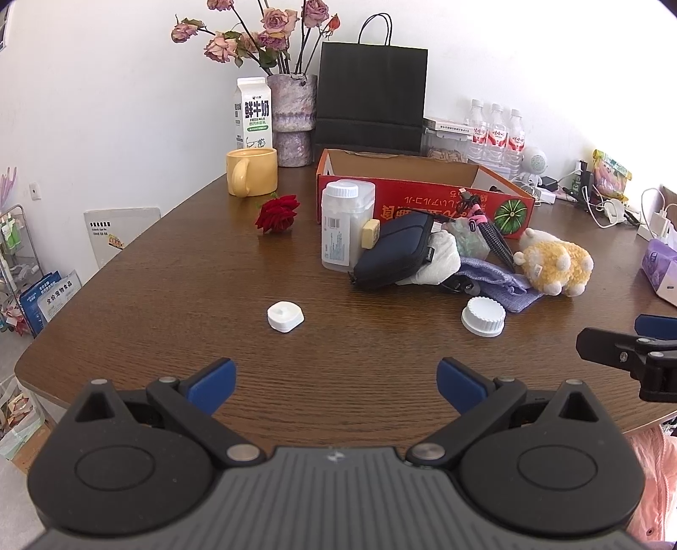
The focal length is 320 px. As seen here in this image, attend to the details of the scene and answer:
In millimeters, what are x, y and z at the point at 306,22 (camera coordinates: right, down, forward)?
(-65, -557, 504)

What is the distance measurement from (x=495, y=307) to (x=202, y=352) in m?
0.251

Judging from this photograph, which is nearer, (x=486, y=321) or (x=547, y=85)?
(x=486, y=321)

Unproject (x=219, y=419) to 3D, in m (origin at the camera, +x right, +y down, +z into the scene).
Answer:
(-0.074, 0.086, 0.177)

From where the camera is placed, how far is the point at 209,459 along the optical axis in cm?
5.4

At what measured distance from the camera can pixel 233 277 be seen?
0.314 metres

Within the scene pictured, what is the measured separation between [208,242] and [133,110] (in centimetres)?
80.9

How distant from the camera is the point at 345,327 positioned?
25.8 cm

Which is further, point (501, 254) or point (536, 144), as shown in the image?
point (536, 144)

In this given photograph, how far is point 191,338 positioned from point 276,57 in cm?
67.2

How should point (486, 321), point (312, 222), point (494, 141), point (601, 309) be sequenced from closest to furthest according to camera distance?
point (486, 321), point (601, 309), point (312, 222), point (494, 141)

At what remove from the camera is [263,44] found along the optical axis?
1.716 feet

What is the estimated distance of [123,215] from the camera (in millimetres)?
963

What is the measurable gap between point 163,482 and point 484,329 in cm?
25.9

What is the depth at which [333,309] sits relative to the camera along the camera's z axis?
278mm

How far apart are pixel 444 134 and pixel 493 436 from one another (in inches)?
28.93

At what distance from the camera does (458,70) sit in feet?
2.181

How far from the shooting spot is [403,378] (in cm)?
21.4

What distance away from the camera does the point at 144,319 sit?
0.251 metres

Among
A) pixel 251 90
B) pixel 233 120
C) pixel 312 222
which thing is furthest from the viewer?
pixel 233 120

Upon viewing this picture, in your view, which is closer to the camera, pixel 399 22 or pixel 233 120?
pixel 399 22

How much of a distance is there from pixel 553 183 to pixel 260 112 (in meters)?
0.831

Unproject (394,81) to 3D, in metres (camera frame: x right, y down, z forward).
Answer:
(0.133, -0.466, 0.618)
